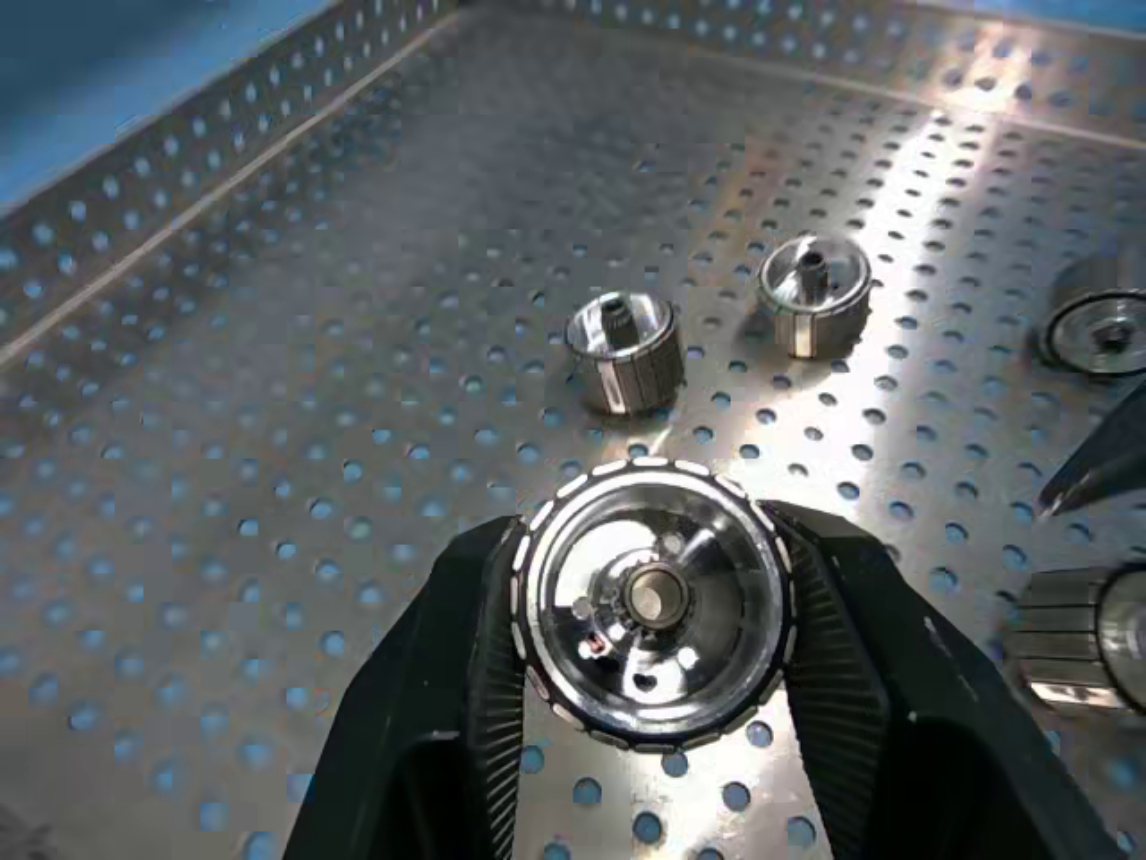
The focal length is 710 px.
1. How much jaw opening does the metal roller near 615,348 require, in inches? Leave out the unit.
1.5
